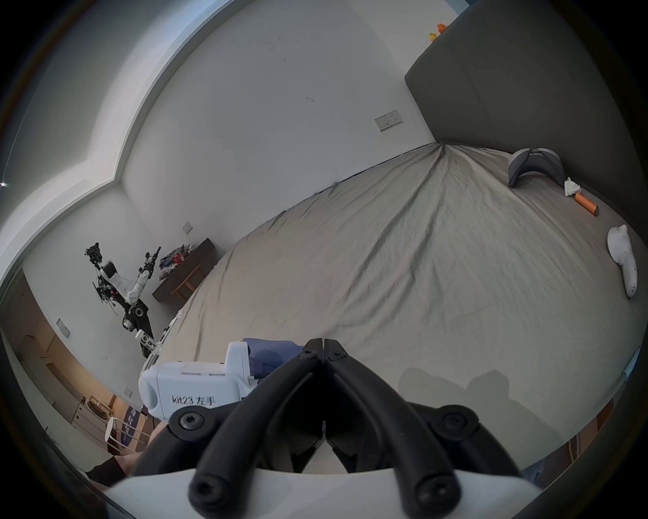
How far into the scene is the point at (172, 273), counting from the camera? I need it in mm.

It's about 1408 mm away.

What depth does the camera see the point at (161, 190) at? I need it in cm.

153.1 cm or so.

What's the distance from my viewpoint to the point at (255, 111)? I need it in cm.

That's 107.9 cm.

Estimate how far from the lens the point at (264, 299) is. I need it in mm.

Around 541 mm.

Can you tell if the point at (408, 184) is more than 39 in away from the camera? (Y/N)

N

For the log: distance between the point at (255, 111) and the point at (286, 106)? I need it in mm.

Close to 239 mm.

